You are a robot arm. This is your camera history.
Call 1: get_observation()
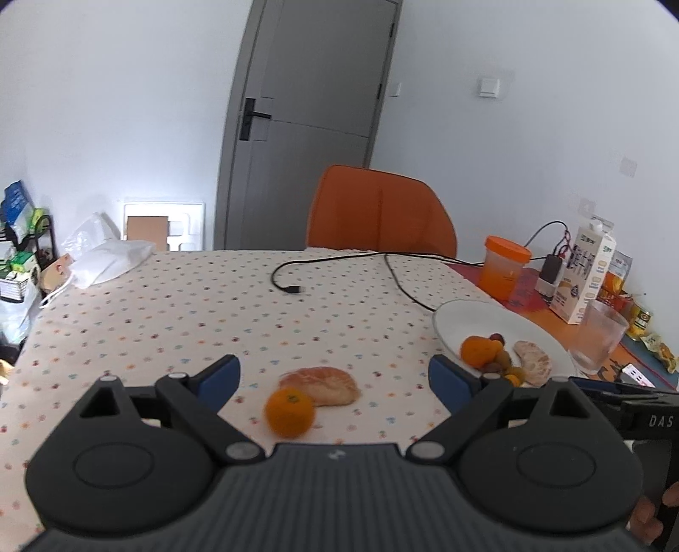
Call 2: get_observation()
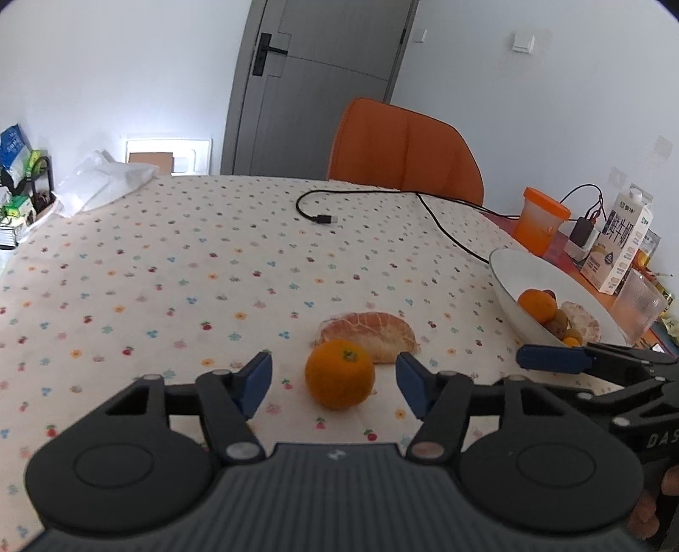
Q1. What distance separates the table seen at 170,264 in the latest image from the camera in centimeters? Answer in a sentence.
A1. In camera coordinates, the table seen at 170,264 in the latest image has a depth of 24.1 cm.

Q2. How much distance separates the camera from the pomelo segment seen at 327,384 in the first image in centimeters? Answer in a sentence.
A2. The range from the camera to the pomelo segment seen at 327,384 in the first image is 26.9 cm.

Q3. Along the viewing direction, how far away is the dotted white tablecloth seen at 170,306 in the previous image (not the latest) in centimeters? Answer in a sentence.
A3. Measured from the camera, the dotted white tablecloth seen at 170,306 in the previous image (not the latest) is 35.0 cm away.

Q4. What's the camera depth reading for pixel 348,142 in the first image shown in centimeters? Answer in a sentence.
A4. The distance from the camera to pixel 348,142 in the first image shown is 175.8 cm.

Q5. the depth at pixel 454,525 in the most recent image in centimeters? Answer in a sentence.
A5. In camera coordinates, pixel 454,525 in the most recent image has a depth of 3.8 cm.

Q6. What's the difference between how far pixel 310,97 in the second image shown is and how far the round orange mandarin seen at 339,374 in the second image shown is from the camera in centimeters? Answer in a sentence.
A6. The front-to-back separation from the round orange mandarin seen at 339,374 in the second image shown back to pixel 310,97 in the second image shown is 131.5 cm.

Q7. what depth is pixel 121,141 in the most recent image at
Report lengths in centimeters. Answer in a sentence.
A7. From the look of it, pixel 121,141 in the most recent image is 121.5 cm from the camera.

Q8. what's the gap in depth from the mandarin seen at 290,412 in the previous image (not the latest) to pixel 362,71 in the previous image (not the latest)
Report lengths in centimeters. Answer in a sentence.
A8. The distance from the camera to pixel 362,71 in the previous image (not the latest) exceeds that to the mandarin seen at 290,412 in the previous image (not the latest) by 135.7 cm.

